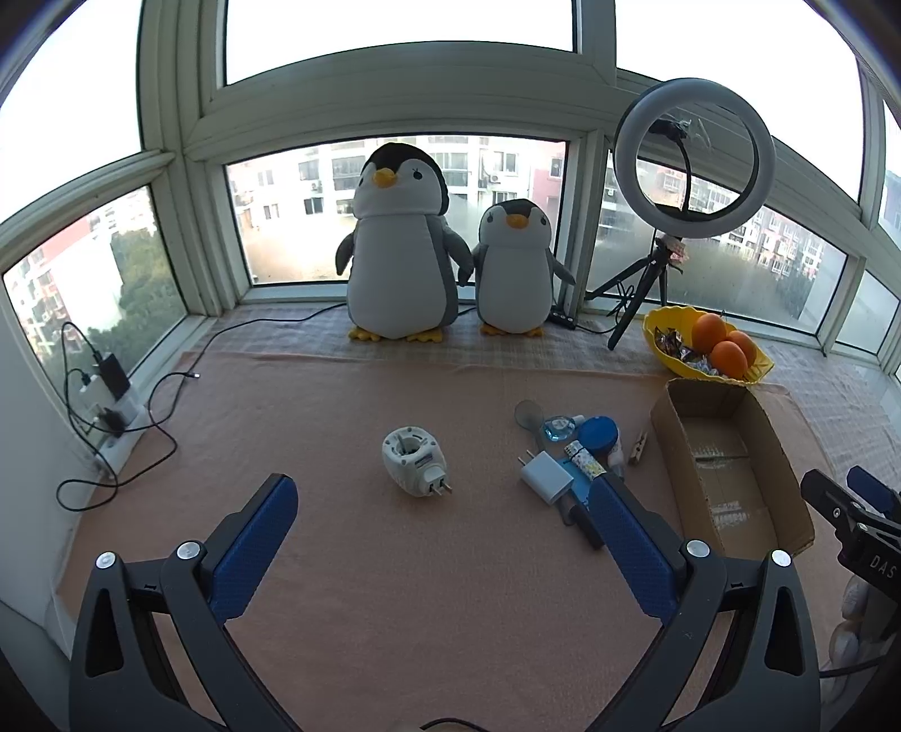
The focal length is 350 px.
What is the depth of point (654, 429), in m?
0.392
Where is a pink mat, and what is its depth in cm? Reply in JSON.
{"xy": [349, 563], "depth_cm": 27.8}
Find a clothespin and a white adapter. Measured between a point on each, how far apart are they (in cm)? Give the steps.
Clothespin: pixel (638, 448), depth ≈ 36.1 cm
White adapter: pixel (415, 460), depth ≈ 31.2 cm
Offset across the image ≈ 25.8 cm
Depth offset = 36.1 - 31.2 = 4.9 cm
Distance = sqrt(offset across the image^2 + depth offset^2) = sqrt(25.8^2 + 4.9^2) = 26.3 cm
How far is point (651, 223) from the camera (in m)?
0.396
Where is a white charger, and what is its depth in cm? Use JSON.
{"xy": [545, 479], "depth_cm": 32.2}
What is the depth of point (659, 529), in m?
0.072
